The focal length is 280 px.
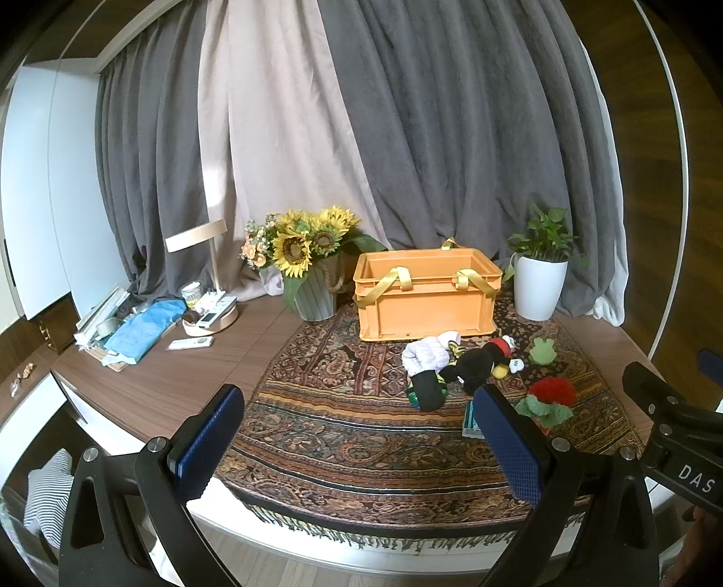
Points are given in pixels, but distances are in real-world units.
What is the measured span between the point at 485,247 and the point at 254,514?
0.754 meters

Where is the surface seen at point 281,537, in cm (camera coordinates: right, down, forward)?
(-10.2, 30.7, 26.4)

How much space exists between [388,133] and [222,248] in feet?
1.995

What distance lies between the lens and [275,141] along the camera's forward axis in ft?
2.061

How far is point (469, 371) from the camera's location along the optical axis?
1.286 ft

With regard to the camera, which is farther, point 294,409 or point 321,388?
point 321,388

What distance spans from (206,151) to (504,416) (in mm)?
918

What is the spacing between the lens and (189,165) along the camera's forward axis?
69.2 cm

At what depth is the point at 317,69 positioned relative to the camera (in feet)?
1.770

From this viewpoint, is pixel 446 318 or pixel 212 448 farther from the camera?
pixel 446 318

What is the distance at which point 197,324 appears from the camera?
25.69 inches

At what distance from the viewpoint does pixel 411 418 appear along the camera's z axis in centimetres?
38.6

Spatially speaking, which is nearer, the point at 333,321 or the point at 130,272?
the point at 333,321

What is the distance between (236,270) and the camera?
86.7cm

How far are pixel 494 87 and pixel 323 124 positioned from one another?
46.5cm

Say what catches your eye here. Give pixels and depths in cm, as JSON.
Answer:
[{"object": "remote", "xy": [189, 344], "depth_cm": 63.1}, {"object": "blue cloth", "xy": [142, 329], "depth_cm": 67.7}]

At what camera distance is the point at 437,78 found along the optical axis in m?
0.510

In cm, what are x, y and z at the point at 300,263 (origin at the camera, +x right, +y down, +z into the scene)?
(-11.6, -8.6, 54.4)
